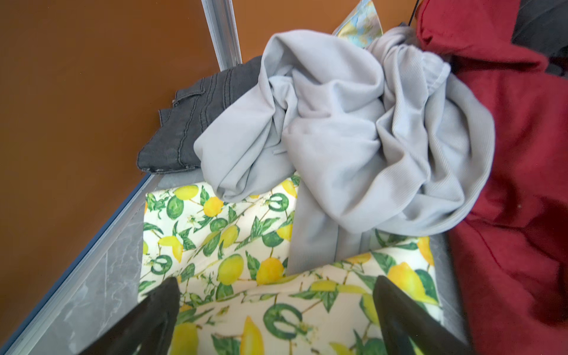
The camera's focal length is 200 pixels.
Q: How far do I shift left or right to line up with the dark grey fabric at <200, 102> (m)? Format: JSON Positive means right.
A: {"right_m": -0.108}
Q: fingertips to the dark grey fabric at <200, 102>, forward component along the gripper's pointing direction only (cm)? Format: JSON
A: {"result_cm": 23.9}
